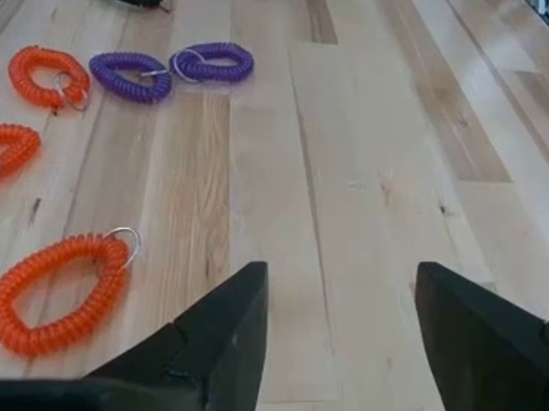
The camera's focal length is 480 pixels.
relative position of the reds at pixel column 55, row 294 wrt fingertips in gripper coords Left by 119 mm; down by 54 mm; forward by 86 mm.
